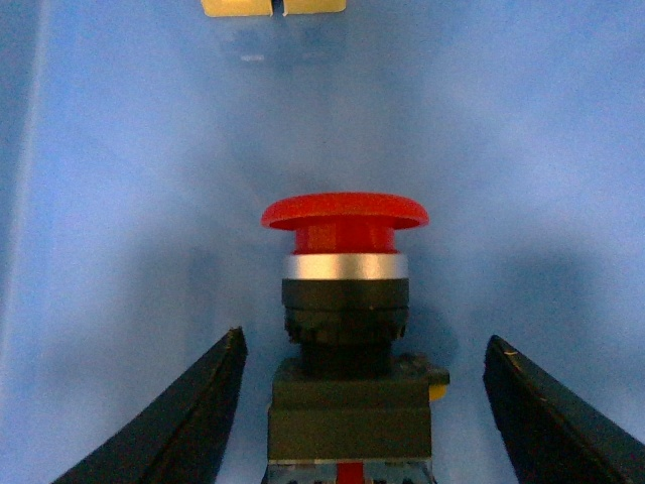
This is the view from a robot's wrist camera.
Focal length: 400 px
camera range to the button at (345, 304) (inches) ... 3.5
the point at (509, 153) depth estimate (inches) ... 4.9
distance from camera to the point at (202, 346) (inches) ... 4.5
